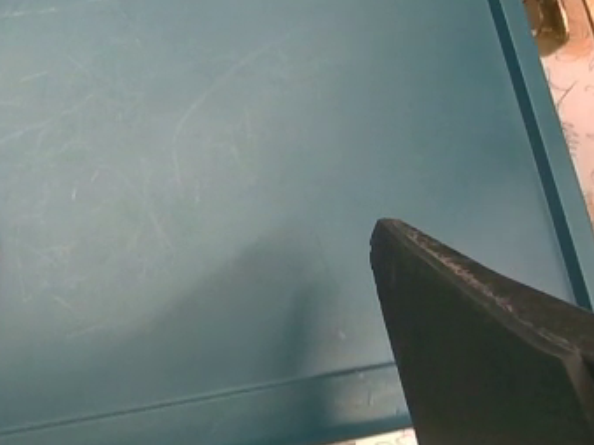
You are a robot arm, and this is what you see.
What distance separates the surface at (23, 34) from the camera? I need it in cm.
around 15.6 cm

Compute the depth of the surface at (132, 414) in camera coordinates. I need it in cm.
around 14.9 cm

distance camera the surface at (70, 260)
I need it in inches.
around 5.9 in

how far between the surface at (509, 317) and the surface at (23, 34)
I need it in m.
around 0.124 m

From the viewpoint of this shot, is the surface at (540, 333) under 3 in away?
no

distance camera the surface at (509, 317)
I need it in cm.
around 9.7 cm

